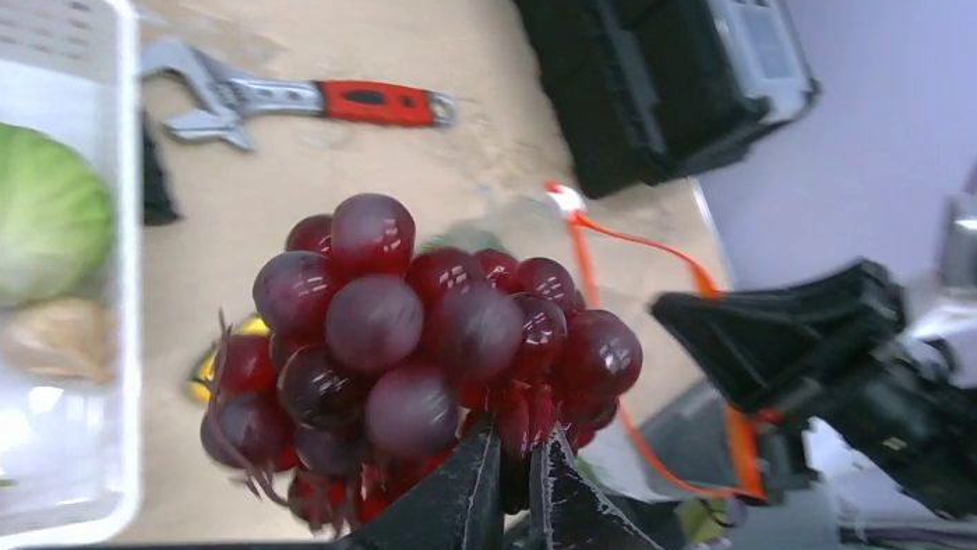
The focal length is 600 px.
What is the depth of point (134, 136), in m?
0.32
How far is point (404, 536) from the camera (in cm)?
7.5
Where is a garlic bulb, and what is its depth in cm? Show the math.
Location: (53, 339)
Edges: (50, 376), (61, 297)
Size in the image = sqrt((61 - 50)^2 + (376 - 297)^2) = 80 px
Actual size: about 4.2 cm
Distance from the camera = focal length * actual size / size in the image = 600 * 4.2 / 80 = 31.5 cm
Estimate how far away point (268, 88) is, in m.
0.45
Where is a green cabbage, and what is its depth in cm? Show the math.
Location: (32, 203)
Edges: (33, 130), (33, 300)
Size in the image = 300 - 130 = 170 px
Actual size: about 8.5 cm
Distance from the camera = focal length * actual size / size in the image = 600 * 8.5 / 170 = 30.0 cm
